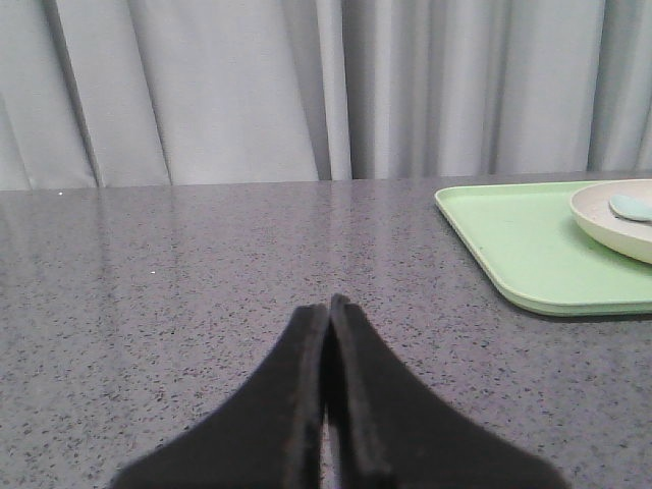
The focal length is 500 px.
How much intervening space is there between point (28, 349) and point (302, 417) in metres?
0.298

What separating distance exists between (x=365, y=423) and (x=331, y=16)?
1.911 ft

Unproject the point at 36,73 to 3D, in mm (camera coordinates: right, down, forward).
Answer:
(-348, -177, 603)

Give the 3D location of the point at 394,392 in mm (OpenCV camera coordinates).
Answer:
(11, 27, 78)

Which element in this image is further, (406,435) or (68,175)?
(68,175)

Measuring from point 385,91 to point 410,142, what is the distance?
0.083 m

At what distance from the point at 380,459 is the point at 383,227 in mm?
424

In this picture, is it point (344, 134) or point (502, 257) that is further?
point (344, 134)

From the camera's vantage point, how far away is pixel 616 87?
638 mm

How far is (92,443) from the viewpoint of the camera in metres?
0.229

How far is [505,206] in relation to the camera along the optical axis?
522 millimetres

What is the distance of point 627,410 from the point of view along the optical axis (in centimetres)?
23.5

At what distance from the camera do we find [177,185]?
2.171 ft

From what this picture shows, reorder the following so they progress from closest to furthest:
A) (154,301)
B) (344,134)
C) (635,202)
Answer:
(154,301), (635,202), (344,134)

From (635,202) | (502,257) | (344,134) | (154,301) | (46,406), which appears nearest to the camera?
(46,406)

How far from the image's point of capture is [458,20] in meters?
0.603

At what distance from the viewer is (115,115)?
0.626 m

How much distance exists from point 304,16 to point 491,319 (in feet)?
1.457

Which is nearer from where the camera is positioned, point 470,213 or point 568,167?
point 470,213

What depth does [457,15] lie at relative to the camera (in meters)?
0.602

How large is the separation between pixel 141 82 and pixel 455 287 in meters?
0.466

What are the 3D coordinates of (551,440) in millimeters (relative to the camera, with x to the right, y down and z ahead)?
(98, 95, 220)

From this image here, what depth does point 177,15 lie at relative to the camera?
0.593 meters
